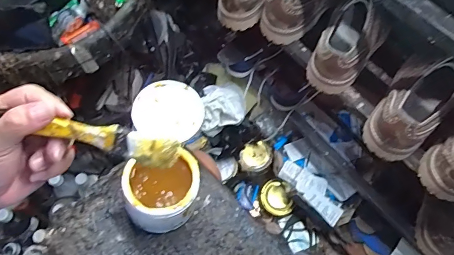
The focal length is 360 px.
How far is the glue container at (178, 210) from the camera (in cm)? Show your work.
Edges: (180, 148), (180, 226)
Physical size: about 11.3 cm
Size in the image = 226 - 148 = 78 px
Depth = focal length * physical size / size in the image = 360 * 11.3 / 78 = 52.2 cm
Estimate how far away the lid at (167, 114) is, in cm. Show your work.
Edges: (131, 111), (205, 111)
Physical size: about 11.7 cm
Size in the image = 205 - 131 = 74 px
Depth = focal length * physical size / size in the image = 360 * 11.7 / 74 = 56.9 cm
